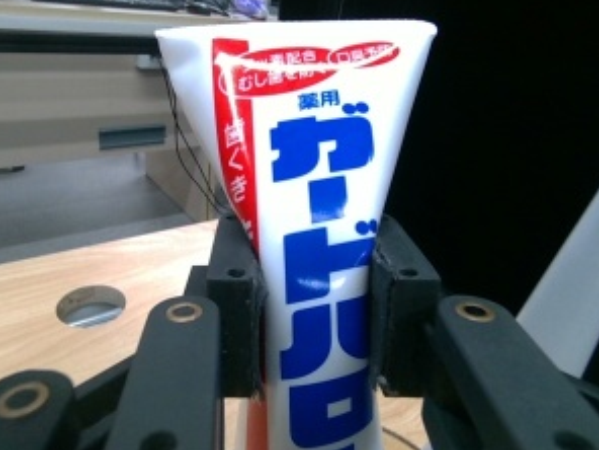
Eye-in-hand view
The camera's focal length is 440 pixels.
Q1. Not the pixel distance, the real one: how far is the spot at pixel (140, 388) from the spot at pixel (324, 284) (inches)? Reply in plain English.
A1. The spot at pixel (140, 388) and the spot at pixel (324, 284) sit about 1.6 inches from each other.

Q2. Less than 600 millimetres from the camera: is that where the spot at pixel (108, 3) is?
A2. no

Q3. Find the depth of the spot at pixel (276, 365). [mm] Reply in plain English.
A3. From the lens, the spot at pixel (276, 365) is about 86 millimetres away.

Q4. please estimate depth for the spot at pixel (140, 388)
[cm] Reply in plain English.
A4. The spot at pixel (140, 388) lies at roughly 5.4 centimetres from the camera.

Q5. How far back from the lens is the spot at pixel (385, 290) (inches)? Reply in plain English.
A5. Seen from the camera, the spot at pixel (385, 290) lies at a depth of 3.2 inches.

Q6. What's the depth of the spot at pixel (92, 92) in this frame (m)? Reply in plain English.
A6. The camera sees the spot at pixel (92, 92) at a depth of 1.141 metres.

